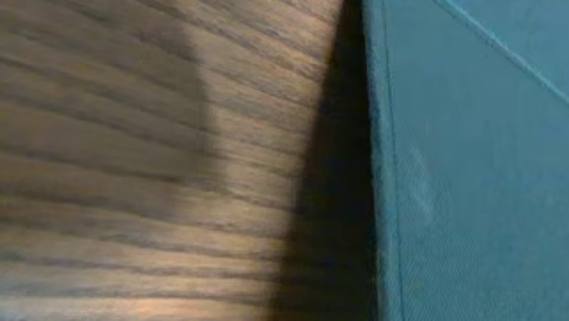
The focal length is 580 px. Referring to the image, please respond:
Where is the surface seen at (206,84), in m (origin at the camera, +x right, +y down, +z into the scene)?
(-0.016, -0.015, 0.114)

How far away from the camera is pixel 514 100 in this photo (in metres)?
0.18

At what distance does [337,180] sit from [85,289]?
68 mm

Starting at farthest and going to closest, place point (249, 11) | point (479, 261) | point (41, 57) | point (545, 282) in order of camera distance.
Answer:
point (545, 282)
point (479, 261)
point (249, 11)
point (41, 57)

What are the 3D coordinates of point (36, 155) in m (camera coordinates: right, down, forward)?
(-0.042, -0.001, 0.095)

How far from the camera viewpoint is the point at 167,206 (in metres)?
0.12

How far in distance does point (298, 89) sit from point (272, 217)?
1.20 inches

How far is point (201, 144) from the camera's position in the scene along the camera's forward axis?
117mm

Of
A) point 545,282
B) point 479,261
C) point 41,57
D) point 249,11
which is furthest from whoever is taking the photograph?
point 545,282

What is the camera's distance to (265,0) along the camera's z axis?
11.9 centimetres

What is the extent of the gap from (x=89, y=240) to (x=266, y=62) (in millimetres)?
51

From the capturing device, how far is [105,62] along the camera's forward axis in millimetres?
99

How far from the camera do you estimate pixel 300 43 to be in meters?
0.13

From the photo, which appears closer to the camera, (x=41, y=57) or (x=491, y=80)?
(x=41, y=57)

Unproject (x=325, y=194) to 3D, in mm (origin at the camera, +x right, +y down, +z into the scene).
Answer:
(10, 8, 147)

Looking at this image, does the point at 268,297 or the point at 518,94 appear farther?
the point at 518,94

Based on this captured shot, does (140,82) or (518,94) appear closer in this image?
(140,82)

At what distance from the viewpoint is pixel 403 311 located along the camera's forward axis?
0.11 metres

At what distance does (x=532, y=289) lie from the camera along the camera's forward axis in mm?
158

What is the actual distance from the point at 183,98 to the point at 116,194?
22mm

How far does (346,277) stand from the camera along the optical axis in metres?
0.16

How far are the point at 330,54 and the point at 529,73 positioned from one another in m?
0.09
